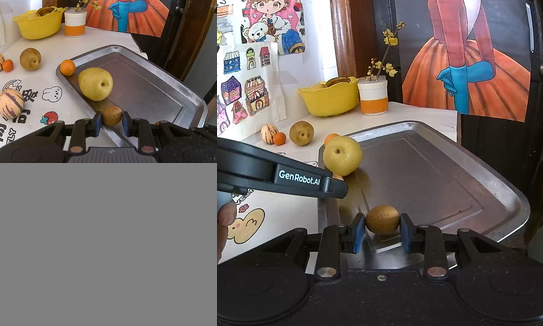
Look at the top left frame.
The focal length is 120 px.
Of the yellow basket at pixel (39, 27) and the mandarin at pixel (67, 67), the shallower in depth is the mandarin.
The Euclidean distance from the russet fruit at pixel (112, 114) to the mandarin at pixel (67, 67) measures 0.15 m.
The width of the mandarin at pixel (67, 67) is 0.03 m.
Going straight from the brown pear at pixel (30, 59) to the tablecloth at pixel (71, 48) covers 0.15 m.
